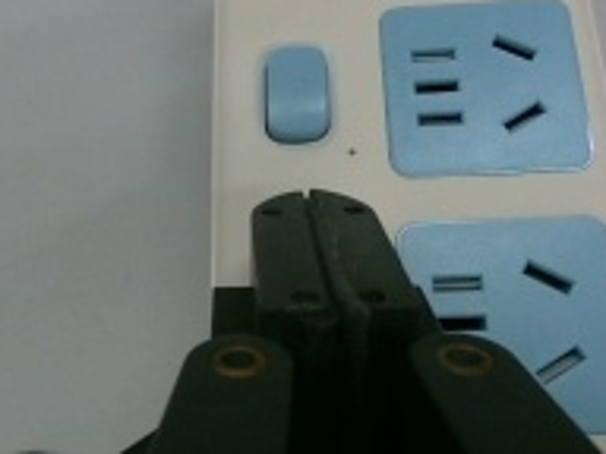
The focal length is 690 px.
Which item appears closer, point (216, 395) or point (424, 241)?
point (216, 395)

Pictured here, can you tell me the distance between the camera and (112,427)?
13.7 centimetres

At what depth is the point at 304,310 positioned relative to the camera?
75mm

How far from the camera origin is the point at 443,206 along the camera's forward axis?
11.7cm

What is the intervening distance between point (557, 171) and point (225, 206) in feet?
0.185

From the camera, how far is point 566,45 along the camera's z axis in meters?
0.124

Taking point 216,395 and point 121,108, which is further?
point 121,108

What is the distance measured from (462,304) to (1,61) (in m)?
0.124

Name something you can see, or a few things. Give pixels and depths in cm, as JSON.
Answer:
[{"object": "blue switch", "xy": [298, 93], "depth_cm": 12.2}]

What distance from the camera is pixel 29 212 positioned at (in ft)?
0.494

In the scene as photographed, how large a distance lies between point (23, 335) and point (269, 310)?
8.9 centimetres

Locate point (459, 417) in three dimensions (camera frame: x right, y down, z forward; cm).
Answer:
(1.4, 1.7, 6.3)

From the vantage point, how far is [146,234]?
0.486ft

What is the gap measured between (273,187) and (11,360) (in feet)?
0.228

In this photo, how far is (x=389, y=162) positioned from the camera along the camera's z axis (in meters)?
0.120

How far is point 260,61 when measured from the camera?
4.97 inches

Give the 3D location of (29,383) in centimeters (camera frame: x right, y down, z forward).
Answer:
(-5.7, 3.3, 14.0)
